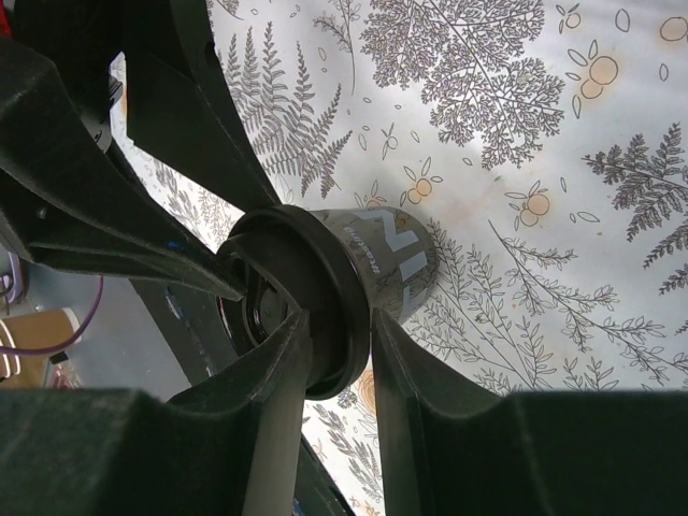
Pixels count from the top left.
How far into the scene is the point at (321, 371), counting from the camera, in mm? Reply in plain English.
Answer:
The depth of the point at (321, 371) is 161 mm.
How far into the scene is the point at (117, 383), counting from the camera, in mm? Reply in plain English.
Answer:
The depth of the point at (117, 383) is 625 mm.
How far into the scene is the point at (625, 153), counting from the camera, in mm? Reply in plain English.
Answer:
The depth of the point at (625, 153) is 173 mm.
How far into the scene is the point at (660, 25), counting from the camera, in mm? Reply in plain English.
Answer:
The depth of the point at (660, 25) is 157 mm.
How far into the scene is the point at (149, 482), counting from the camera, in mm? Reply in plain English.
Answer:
The depth of the point at (149, 482) is 36 mm.
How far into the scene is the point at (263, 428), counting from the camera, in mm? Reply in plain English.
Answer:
The depth of the point at (263, 428) is 66 mm.
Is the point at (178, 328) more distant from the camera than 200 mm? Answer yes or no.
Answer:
yes
